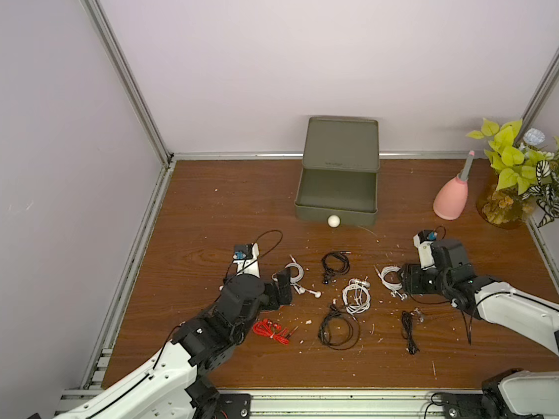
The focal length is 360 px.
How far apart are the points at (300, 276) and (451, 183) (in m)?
0.496
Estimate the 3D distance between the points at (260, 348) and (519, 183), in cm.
71.8
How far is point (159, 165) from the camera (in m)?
1.274
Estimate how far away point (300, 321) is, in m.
0.879
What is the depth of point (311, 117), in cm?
103.9
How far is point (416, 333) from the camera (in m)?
0.860
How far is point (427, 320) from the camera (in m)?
0.875
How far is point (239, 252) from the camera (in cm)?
69.5
